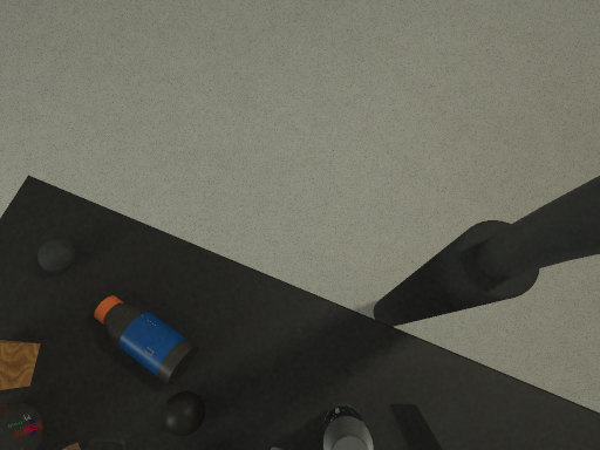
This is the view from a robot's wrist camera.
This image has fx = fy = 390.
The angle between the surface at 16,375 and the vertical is 0°.
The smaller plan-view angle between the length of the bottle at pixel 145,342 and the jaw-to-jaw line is 31°.
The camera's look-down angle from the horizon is 73°.
